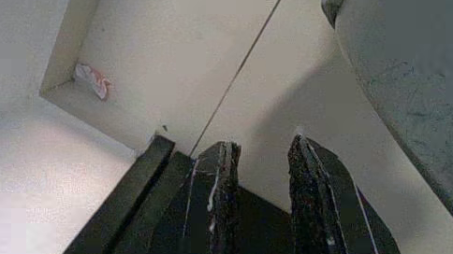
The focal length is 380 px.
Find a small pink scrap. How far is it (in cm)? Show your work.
Position in the image: (92, 78)
Opposite edges: (75, 67), (108, 92)
Apparent size = sqrt((108 - 75)**2 + (92 - 67)**2) = 41 px
Real size ~ 7.6 cm
Distance = focal length * real size / apparent size = 380 * 7.6 / 41 = 70.4 cm
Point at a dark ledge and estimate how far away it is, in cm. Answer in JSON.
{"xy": [114, 252], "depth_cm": 44.6}
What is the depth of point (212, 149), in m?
0.101
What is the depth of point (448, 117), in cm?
9.0
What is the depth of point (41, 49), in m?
0.561
